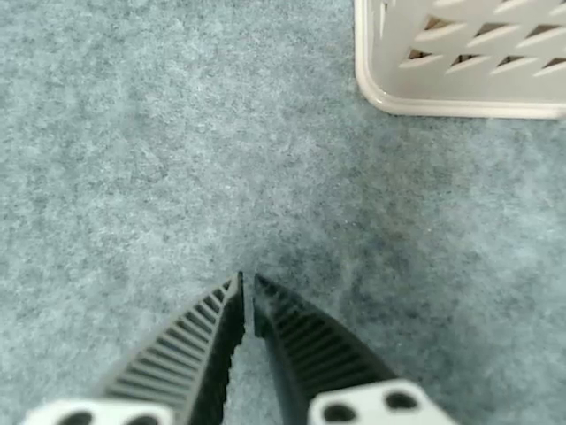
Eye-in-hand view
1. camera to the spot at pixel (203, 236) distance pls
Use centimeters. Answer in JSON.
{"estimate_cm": 15.1}
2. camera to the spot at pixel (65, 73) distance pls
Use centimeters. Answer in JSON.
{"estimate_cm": 15.9}
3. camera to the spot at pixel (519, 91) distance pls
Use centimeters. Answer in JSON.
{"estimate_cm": 15.1}
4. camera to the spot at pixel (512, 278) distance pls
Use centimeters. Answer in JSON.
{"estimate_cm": 15.1}
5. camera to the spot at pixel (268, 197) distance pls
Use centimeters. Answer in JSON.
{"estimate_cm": 15.3}
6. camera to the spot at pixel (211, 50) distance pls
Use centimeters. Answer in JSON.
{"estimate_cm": 16.1}
